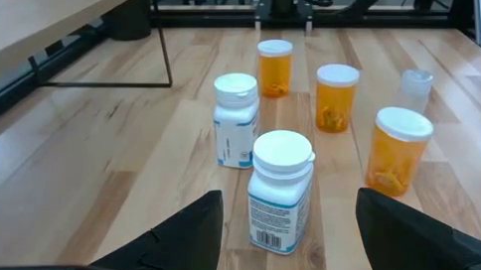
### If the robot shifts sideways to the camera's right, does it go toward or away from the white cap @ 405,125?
Toward

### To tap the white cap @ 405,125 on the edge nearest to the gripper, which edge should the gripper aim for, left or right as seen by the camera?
Left

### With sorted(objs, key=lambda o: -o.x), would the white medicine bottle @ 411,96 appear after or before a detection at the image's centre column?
Before

